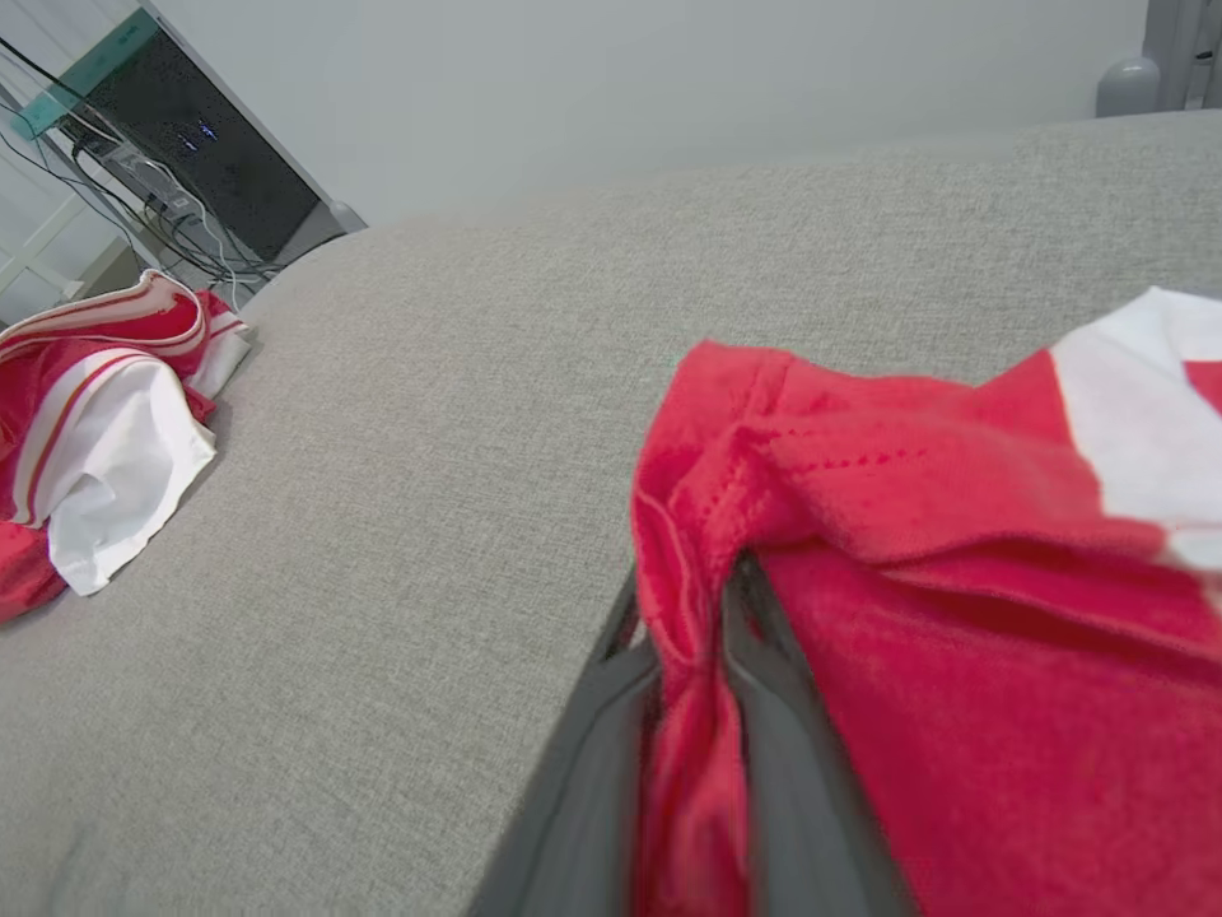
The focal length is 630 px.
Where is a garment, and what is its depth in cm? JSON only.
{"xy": [61, 437], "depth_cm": 32.0}
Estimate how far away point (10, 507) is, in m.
0.307
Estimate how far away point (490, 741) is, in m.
0.174
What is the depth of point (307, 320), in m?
0.405
